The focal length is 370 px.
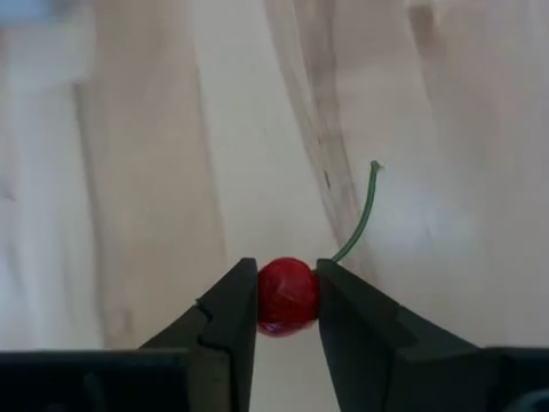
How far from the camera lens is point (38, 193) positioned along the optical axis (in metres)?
0.156

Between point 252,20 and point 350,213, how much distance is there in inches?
3.60

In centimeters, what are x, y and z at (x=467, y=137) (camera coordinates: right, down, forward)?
(7.4, -2.6, 14.7)

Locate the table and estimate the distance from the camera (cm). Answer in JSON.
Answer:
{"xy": [476, 137], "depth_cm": 14.7}

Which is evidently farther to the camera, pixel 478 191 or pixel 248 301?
pixel 478 191

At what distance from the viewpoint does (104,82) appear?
159 mm

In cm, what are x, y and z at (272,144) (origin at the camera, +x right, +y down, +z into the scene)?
(-0.1, -2.5, 15.1)

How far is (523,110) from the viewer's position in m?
0.147

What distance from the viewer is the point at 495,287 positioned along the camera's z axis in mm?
141

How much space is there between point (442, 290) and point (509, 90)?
0.081m

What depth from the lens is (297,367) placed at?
0.468ft

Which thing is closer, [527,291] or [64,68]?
[527,291]

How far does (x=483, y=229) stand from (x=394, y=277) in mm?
38

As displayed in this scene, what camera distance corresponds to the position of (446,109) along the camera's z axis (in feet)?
0.488

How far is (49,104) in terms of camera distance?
0.159m

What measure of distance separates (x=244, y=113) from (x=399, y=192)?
0.229 feet

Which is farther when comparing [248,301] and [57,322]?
[57,322]

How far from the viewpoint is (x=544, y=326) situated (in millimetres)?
139
